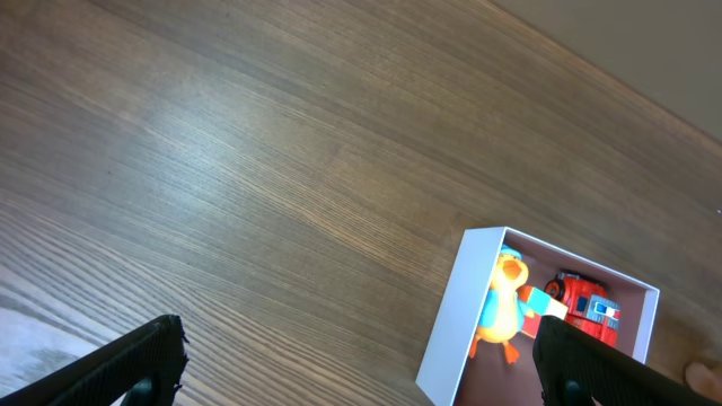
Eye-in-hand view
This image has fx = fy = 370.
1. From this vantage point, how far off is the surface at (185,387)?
about 38.2 cm
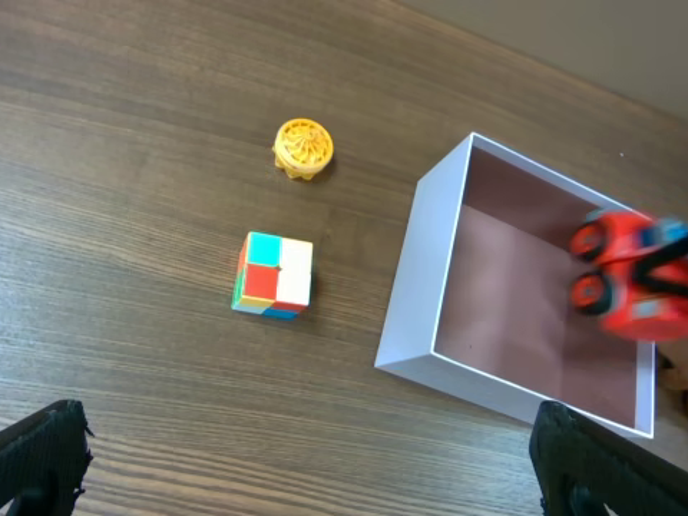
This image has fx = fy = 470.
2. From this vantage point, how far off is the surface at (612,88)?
about 62.2 cm
